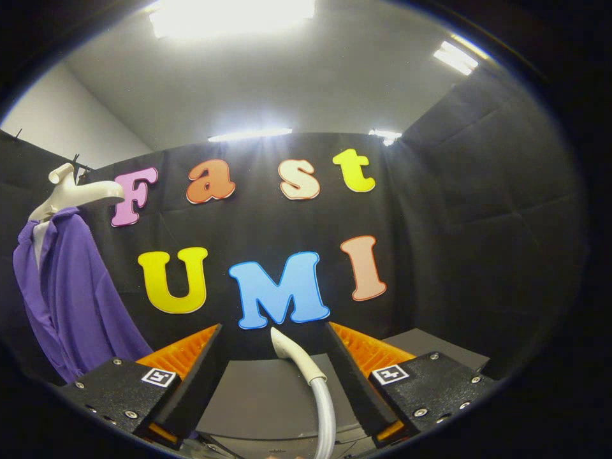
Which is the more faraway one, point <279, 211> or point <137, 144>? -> Point <137, 144>
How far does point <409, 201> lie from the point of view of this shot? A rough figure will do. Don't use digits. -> Eight hundred sixty-one millimetres
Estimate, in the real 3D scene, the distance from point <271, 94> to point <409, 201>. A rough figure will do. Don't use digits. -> Two thousand one hundred forty-seven millimetres
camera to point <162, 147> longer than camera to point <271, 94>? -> Yep
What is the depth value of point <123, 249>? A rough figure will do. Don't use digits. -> Six hundred sixty millimetres
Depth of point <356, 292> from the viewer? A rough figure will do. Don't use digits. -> Seven hundred eighty-nine millimetres
